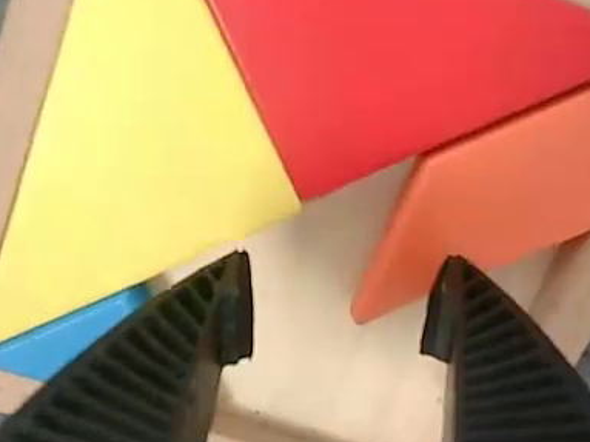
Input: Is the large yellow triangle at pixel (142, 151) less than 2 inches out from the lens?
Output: nope
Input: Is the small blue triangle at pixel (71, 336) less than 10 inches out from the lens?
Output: yep
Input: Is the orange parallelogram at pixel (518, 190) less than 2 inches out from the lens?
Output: nope
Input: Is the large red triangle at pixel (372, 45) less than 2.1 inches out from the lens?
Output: nope
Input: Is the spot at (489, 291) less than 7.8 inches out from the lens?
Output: yep
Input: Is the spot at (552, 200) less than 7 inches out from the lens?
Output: yep
